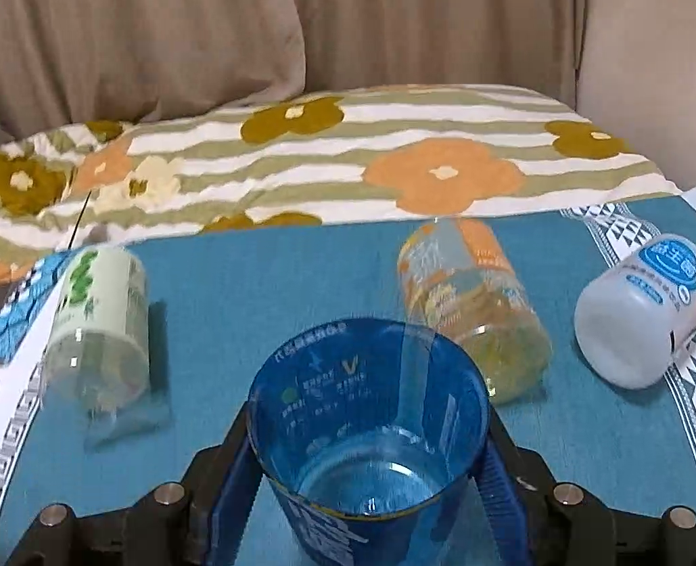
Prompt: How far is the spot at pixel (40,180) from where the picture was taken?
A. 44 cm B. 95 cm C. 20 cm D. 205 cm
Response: B.

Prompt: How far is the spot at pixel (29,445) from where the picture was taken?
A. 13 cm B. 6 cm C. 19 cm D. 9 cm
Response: C.

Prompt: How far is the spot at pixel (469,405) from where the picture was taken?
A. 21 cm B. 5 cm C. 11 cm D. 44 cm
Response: C.

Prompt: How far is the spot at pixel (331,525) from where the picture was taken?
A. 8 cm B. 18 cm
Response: A.

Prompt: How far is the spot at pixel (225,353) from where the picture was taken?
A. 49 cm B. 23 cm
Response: B.

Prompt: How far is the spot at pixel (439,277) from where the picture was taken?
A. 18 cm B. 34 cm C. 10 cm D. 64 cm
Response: A.

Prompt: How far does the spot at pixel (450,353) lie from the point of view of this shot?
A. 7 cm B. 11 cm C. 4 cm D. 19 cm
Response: B.

